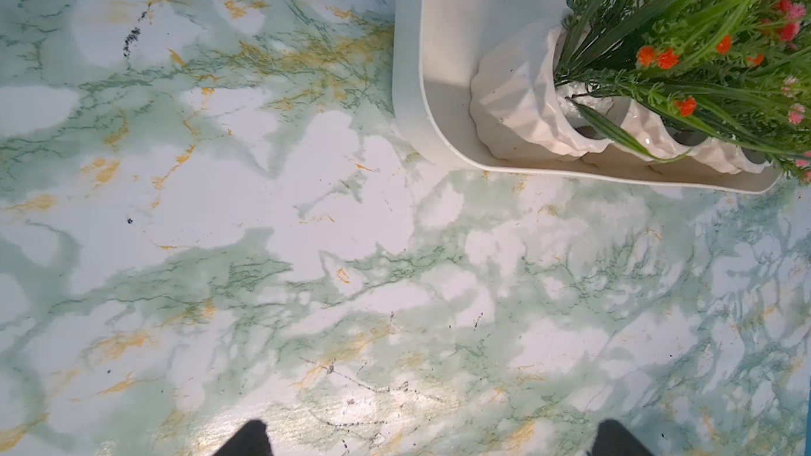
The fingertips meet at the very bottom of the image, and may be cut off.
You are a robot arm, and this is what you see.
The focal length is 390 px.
gripper tip distance to the ribbed white pot at (528, 121) (cm) = 20.2
the potted gypsophila at (787, 60) distance along gripper axis (cm) = 15.7
L/R offset from the fingertips to the potted gypsophila at (787, 60) (cm; positive means right) = +19.3
